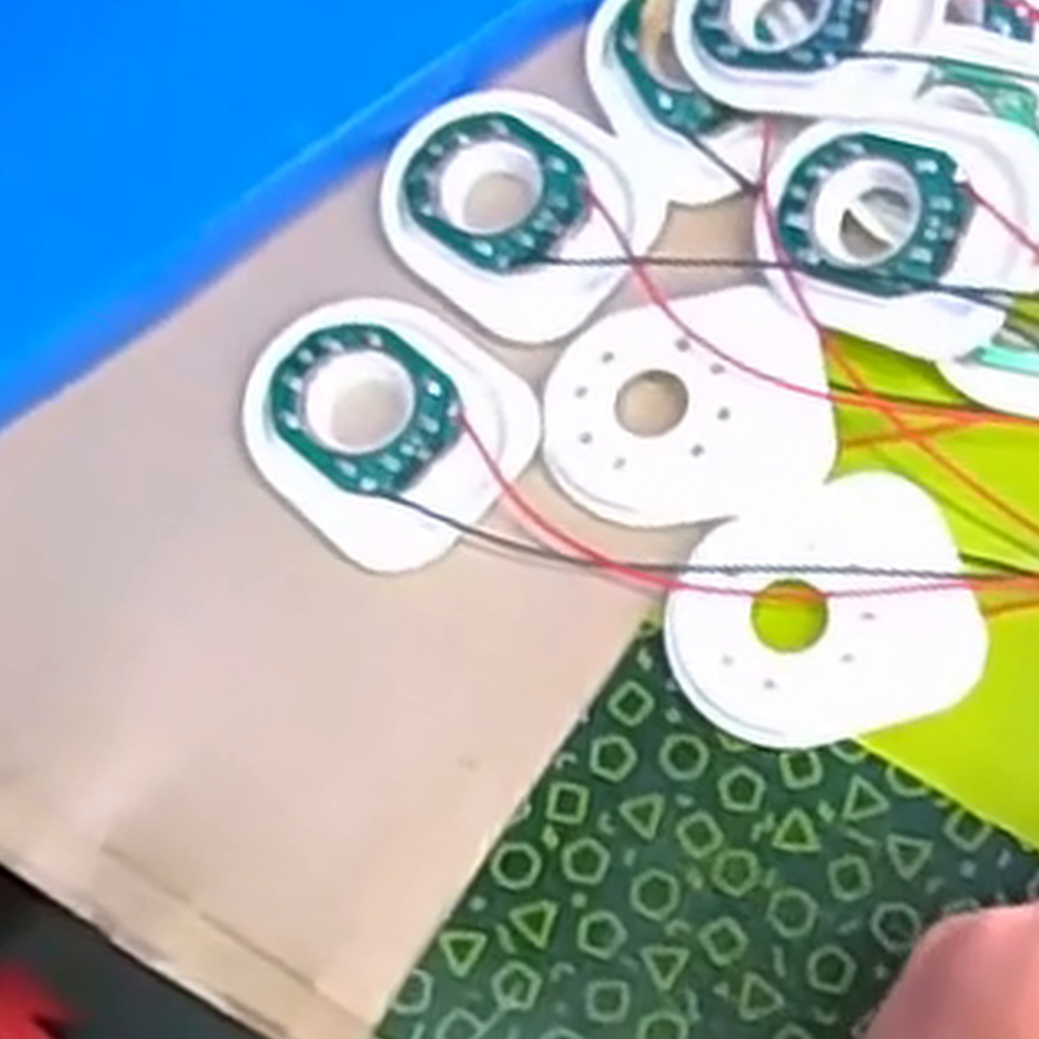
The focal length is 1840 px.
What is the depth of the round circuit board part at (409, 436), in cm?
37.2
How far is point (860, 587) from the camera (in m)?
0.345
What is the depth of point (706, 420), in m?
0.361
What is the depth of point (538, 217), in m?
0.384
